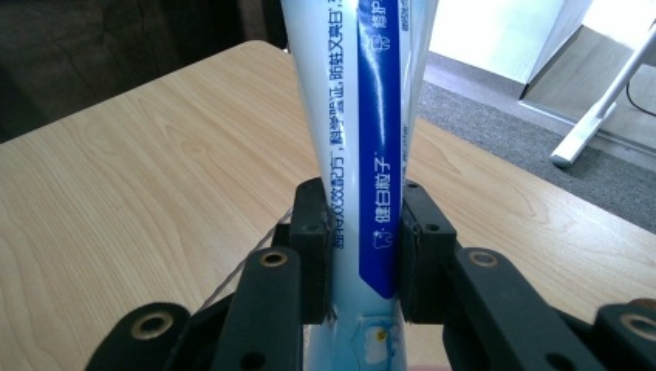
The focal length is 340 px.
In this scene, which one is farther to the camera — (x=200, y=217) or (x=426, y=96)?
(x=426, y=96)

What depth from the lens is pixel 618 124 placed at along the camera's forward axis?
1285mm

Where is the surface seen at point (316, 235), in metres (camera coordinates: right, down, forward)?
(-0.002, 0.011, 0.074)

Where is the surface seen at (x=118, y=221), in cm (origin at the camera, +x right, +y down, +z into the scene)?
(-18.0, 3.2, 28.9)

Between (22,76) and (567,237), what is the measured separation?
1.294 m

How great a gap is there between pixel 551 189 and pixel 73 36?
1237 mm

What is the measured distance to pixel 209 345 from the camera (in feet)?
0.208

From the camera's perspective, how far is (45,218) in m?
0.293

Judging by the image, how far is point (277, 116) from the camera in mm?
383

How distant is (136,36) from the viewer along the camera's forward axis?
109.8 cm

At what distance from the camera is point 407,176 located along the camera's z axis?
31.7cm

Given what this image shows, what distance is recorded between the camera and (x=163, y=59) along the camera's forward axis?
1200 mm

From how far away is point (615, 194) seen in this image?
1071 mm

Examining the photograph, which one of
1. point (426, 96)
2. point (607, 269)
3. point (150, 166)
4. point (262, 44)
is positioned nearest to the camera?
point (607, 269)

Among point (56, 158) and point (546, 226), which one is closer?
point (546, 226)

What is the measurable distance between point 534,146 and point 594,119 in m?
0.248

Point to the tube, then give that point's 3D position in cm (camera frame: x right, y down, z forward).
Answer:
[364,155], at (0.9, -0.7, 8.0)
